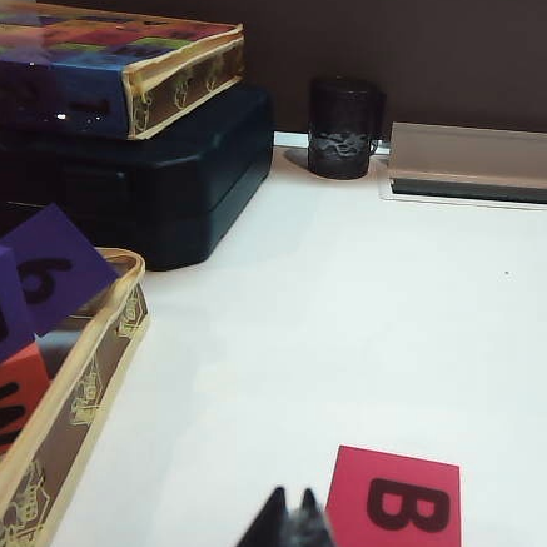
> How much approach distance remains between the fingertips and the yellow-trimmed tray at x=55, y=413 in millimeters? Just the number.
125
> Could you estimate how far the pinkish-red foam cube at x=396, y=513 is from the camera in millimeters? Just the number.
211
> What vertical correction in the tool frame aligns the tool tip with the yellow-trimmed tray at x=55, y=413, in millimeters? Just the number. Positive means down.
+92
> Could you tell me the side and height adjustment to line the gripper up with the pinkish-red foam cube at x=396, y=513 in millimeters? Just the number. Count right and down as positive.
+26, +97
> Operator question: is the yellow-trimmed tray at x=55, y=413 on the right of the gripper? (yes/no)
no
